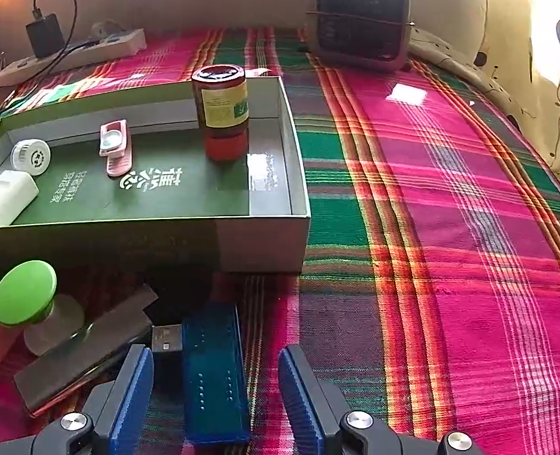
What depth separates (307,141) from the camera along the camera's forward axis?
245mm

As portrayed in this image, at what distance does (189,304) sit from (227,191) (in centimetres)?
7.6

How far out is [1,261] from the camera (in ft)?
0.465

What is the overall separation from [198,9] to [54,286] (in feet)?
1.768

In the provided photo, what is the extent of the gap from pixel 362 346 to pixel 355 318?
0.044 ft

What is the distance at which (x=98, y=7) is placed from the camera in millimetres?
463

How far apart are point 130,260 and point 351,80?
0.975 feet

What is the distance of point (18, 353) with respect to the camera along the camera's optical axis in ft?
0.389

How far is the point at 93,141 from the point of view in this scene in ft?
0.789

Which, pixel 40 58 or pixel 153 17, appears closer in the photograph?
pixel 40 58

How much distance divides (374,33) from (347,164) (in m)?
0.215

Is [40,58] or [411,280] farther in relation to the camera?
[40,58]

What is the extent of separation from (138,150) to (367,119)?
18.2 cm

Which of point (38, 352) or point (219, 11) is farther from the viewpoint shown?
point (219, 11)

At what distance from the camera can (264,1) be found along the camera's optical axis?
0.479m

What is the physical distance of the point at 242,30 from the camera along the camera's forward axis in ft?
1.608

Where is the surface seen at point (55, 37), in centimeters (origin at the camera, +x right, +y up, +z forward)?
(-32.9, 31.7, 40.4)

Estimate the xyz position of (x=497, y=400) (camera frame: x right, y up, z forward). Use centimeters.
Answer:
(10.1, -7.0, 11.8)

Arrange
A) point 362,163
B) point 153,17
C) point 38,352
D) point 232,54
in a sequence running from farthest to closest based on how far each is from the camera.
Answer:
point 153,17 > point 232,54 > point 362,163 > point 38,352

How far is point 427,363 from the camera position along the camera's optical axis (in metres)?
0.132

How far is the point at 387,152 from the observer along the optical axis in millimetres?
242

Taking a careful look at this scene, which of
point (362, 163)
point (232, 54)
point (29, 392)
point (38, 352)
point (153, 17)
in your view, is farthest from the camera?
point (153, 17)

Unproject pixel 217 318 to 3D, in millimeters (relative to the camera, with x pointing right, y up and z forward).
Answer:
(-24, -35, 128)
